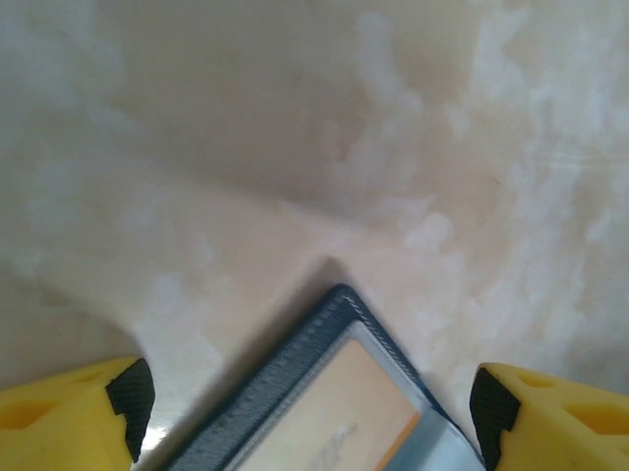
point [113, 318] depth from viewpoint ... 9 cm
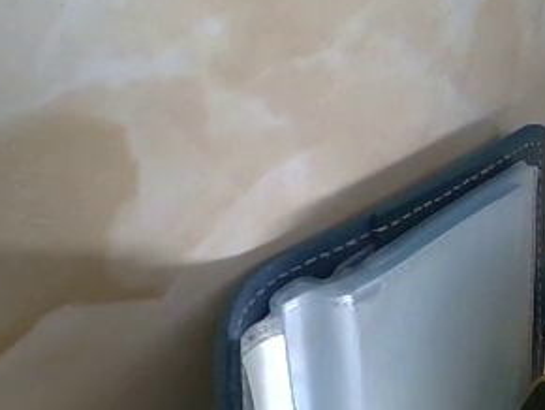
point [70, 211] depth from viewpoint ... 9 cm
